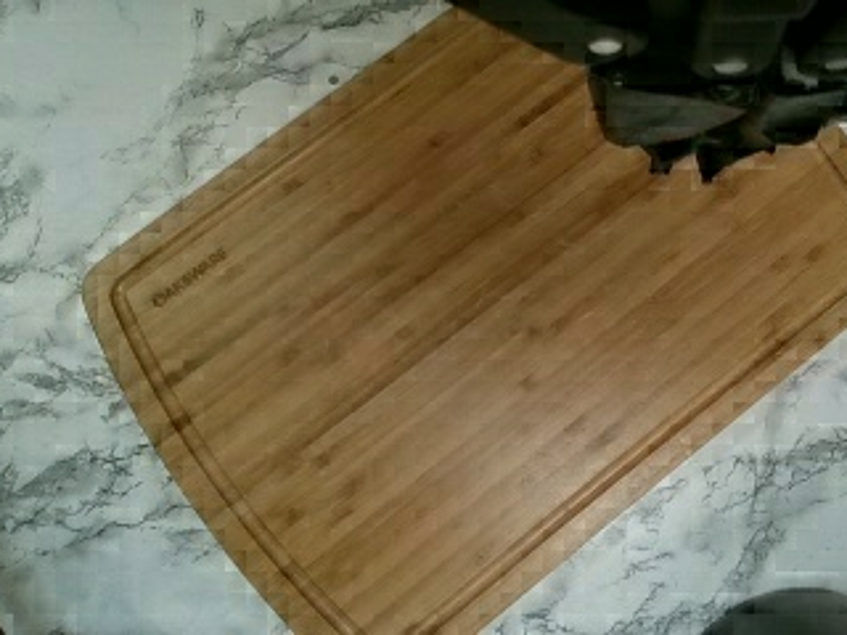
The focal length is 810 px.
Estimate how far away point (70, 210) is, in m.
0.487
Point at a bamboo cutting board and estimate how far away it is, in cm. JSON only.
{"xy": [443, 324], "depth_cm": 46.3}
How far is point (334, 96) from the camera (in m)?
0.485
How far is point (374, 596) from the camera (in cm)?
44.0
